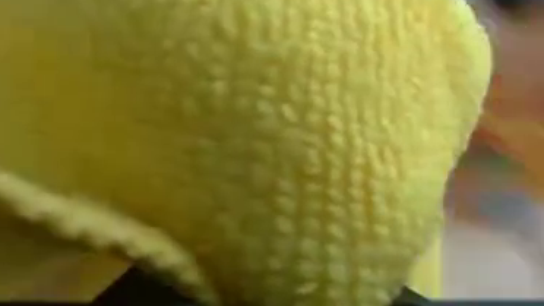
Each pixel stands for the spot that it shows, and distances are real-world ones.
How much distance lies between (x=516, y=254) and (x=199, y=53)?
0.28 meters

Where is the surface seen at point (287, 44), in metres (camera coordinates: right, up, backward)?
(0.002, 0.014, -0.063)

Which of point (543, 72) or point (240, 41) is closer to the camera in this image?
point (240, 41)

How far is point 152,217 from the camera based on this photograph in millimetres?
67

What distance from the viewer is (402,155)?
0.07m

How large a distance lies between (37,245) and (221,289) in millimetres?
32

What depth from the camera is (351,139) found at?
0.211ft

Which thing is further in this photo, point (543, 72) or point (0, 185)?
point (543, 72)

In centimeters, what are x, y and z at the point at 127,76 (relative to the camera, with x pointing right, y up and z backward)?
(-2.0, 1.0, -6.3)

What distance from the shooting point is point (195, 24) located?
0.201 feet

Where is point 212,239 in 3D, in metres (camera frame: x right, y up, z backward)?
(-0.008, -0.012, -0.064)

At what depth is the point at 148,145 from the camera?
0.214 ft

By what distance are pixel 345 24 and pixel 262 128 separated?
0.060 feet

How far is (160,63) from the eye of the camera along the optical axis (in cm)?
6.2

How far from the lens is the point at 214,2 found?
62 millimetres

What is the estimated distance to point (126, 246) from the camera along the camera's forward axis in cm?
6.5

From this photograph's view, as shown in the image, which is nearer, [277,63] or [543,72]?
[277,63]

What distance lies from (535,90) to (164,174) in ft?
0.80

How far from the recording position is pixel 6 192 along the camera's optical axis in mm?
68

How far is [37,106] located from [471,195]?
0.808 ft
